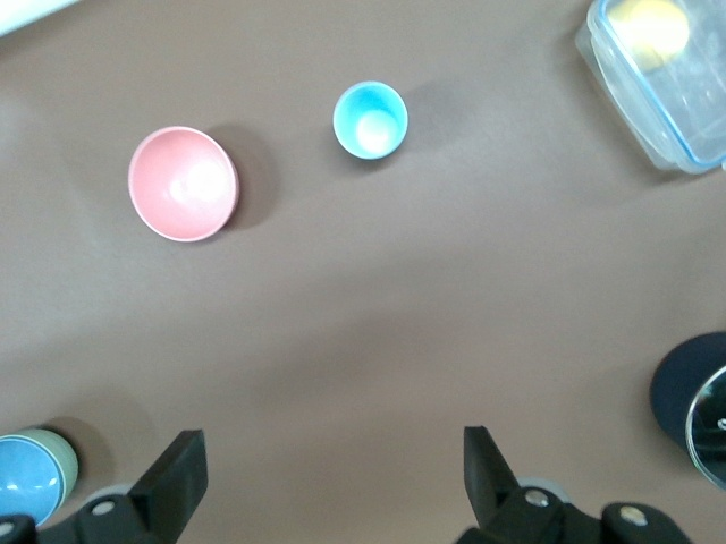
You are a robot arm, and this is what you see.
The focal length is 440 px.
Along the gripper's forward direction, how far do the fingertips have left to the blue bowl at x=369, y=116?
15.3in
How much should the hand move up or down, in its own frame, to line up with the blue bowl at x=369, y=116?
up 8.1in
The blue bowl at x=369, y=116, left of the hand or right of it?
right
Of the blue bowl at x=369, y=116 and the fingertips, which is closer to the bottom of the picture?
the fingertips
